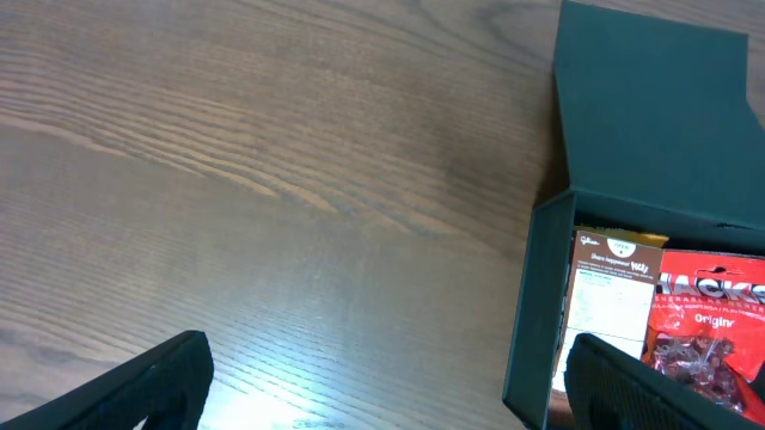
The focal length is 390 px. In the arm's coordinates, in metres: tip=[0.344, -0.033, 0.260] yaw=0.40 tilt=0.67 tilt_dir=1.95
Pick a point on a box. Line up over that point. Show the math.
Box: at (665, 135)
Where the gripper would land: (377, 312)
Offset right in the picture: about 0.258 m
Offset up in the picture: about 0.161 m
Picture right, in the arm's axes = (cos(yaw), sin(yaw)) = (cos(0.40), sin(0.40)) = (0.921, 0.389)
Picture up, in the arm's axes = (-sin(yaw), cos(yaw)) = (-0.389, 0.921)
Move = offset right * picture right + offset up * picture up = 0.258 * (0.921, 0.389) + 0.161 * (-0.389, 0.921) = (0.175, 0.249) m
Goal = tip + move = (0.344, -0.033) + (0.175, 0.249) = (0.519, 0.216) m
Length of the move = sqrt(0.175^2 + 0.249^2) = 0.304 m
Lined up already (within 0.02 m)? 0.304 >= 0.02, so no
